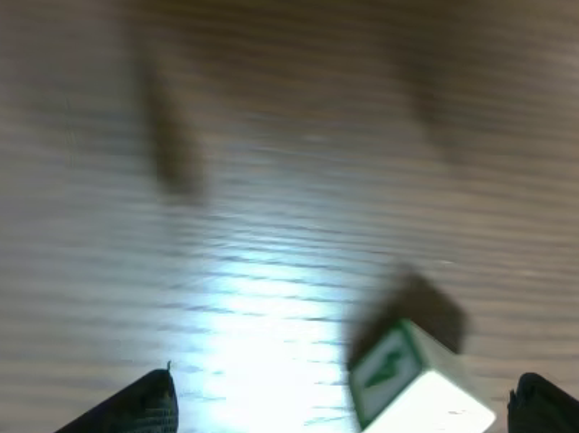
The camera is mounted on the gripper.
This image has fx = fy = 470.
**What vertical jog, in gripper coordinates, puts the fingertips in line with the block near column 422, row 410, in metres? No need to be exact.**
down: 0.03

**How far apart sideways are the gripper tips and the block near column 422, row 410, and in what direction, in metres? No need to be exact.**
right: 0.02

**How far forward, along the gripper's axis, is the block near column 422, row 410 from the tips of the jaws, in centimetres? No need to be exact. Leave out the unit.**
3

